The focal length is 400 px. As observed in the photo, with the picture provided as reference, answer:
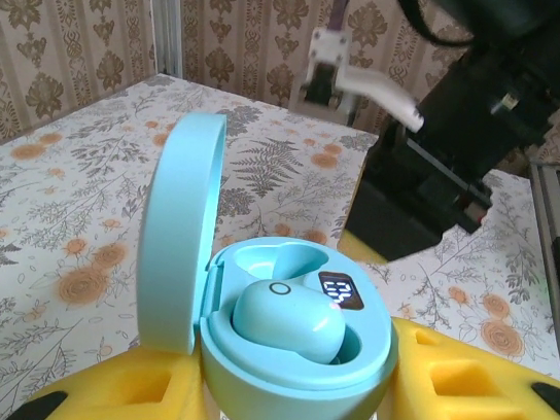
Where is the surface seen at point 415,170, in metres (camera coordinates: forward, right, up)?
(0.200, 0.068, 0.020)

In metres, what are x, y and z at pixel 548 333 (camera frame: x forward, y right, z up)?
(0.391, 0.265, -0.122)

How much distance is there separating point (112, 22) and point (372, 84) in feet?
2.137

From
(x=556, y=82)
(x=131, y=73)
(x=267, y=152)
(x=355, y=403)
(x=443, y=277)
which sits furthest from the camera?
(x=131, y=73)

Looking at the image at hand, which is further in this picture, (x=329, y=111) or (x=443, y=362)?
(x=329, y=111)

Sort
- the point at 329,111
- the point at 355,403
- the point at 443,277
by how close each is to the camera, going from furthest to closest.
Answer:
the point at 443,277 → the point at 329,111 → the point at 355,403

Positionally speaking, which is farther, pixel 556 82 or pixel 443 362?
pixel 556 82

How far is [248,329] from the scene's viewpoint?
0.232 ft

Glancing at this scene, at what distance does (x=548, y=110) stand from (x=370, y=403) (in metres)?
0.192

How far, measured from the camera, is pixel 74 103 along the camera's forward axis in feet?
2.247

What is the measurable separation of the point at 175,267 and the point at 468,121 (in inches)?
7.56

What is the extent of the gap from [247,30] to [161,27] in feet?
0.598

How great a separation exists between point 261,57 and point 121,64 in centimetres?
26.6

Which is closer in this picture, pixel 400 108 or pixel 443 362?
pixel 443 362

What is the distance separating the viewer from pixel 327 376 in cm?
6.4

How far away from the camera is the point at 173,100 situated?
0.711 metres

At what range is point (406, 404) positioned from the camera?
0.063 m

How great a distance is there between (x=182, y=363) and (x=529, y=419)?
0.054 m

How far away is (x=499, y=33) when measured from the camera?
17.0cm

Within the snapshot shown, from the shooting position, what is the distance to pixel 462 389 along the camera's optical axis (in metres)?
0.070

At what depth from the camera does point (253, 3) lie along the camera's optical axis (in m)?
0.718

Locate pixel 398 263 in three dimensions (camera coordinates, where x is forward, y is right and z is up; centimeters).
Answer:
(44.7, 13.3, -5.9)

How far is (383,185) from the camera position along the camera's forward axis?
22.8 centimetres
